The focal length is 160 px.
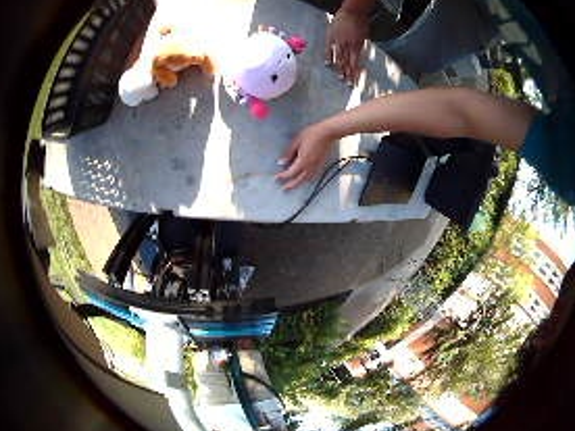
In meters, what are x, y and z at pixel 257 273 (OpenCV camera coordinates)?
(-0.264, 0.509, 1.353)

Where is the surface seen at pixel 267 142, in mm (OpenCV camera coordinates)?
(-47, -160, 326)

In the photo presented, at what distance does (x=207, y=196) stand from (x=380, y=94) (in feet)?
1.828

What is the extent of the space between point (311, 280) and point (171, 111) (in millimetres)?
1724

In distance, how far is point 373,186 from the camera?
18.97 inches

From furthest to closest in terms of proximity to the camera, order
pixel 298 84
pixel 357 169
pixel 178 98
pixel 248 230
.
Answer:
pixel 248 230, pixel 357 169, pixel 298 84, pixel 178 98

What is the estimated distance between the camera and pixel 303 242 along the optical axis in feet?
4.258

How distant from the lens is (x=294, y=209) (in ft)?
1.495

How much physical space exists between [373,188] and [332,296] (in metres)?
1.990

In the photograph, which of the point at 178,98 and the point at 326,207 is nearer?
the point at 178,98

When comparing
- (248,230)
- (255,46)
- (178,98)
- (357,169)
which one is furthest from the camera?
(248,230)

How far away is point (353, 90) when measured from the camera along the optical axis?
0.300 metres

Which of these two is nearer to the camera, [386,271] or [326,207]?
[326,207]

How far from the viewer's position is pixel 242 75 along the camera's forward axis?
178mm

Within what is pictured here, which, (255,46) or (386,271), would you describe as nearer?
(255,46)

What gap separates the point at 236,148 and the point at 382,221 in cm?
166.1

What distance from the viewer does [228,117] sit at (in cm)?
27.3

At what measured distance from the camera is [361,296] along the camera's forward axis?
2478 millimetres

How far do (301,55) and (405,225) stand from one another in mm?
2232

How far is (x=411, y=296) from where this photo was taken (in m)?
3.329

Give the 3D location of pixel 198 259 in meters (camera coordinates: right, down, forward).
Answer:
(-0.236, 0.123, 0.393)

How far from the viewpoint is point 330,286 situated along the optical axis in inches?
72.36

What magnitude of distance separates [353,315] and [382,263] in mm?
1792
